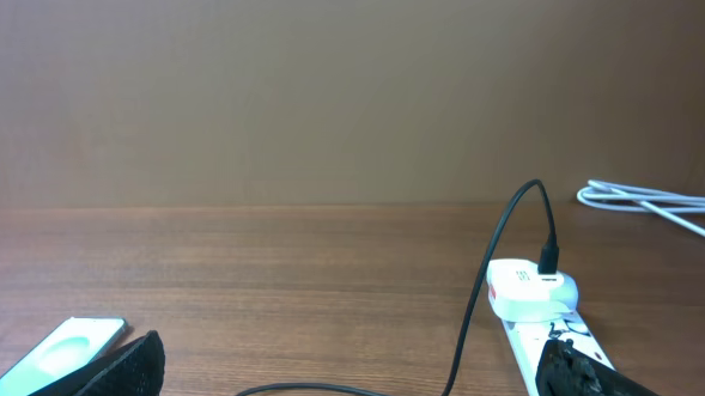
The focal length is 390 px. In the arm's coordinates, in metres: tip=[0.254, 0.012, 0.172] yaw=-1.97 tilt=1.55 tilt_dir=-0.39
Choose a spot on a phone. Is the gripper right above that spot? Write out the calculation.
Phone: pixel (83, 336)
Spot straight below the gripper: below the image
Gap right in the image ≈ -0.265 m
Gap up in the image ≈ 0.206 m
Image right, in the arm's axes = (cos(yaw), sin(yaw)) = (cos(-1.97), sin(-1.97)) = (-0.389, -0.921)
Image up, in the arm's axes = (-sin(yaw), cos(yaw)) = (0.921, -0.389)
Move = gap right × image right + gap up × image up = -0.265 × (-0.389, -0.921) + 0.206 × (0.921, -0.389) = (0.293, 0.164) m
New position = tip + move = (0.254, 0.012) + (0.293, 0.164) = (0.547, 0.176) m
Distance to move = √(0.293² + 0.164²) = 0.336 m
Lined up (within 0.02 m)? 0.336 ≥ 0.02, so no
